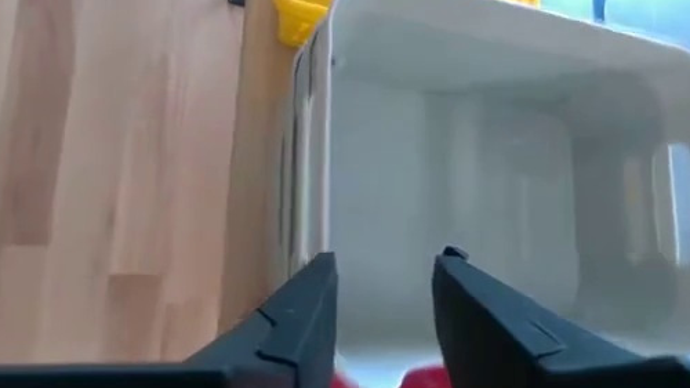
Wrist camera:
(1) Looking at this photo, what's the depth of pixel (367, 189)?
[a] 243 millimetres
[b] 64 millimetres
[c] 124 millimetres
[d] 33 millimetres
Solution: [a]
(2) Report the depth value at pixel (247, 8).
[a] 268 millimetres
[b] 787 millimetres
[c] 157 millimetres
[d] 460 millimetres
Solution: [a]
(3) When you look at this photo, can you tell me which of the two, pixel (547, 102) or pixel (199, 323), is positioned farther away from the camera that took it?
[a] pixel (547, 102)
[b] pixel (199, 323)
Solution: [b]
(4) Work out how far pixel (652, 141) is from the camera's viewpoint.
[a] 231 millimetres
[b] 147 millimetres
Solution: [a]
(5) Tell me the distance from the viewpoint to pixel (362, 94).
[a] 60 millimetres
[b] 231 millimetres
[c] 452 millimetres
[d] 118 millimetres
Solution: [b]
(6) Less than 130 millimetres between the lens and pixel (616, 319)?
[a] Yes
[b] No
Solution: [b]
